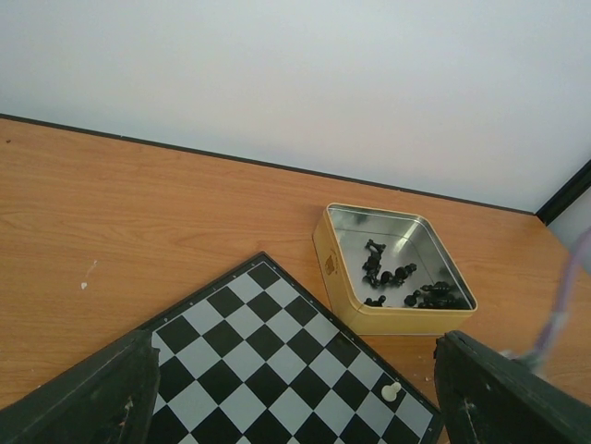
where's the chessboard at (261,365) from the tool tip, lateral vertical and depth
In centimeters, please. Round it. 3 centimeters left, 21 centimeters down and 20 centimeters forward in the hand's frame.
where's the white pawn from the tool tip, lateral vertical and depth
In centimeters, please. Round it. 10 centimeters right, 25 centimeters down and 20 centimeters forward in the hand's frame.
